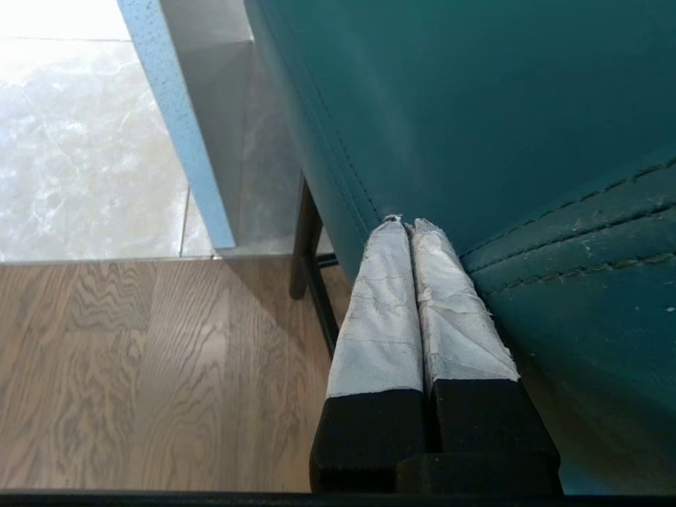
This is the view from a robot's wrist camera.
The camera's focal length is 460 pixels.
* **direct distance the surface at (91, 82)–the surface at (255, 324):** 74 cm
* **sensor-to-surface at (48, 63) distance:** 114 cm
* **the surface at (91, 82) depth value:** 111 cm
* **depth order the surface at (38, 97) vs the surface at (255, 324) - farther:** the surface at (38, 97)
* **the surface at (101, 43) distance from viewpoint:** 119 cm
